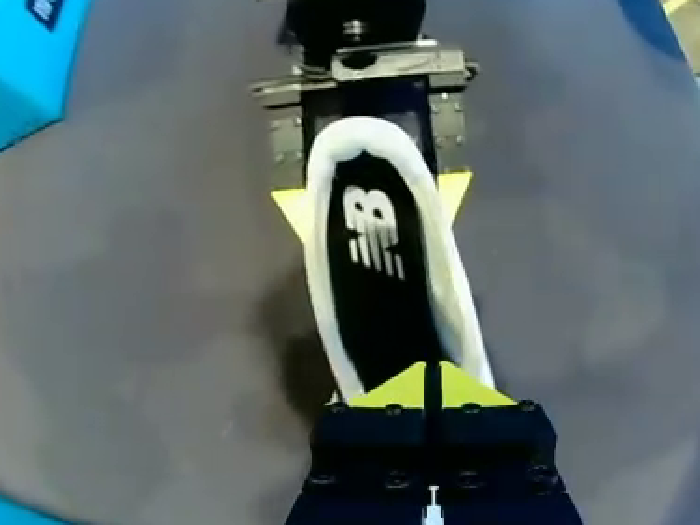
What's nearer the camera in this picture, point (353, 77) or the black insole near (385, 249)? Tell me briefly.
I'd say point (353, 77).
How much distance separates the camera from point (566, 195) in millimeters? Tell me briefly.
Approximately 261 mm.
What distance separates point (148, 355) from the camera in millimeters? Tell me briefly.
Depth: 279 mm.
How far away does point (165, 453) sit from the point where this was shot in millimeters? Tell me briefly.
275 mm or so.
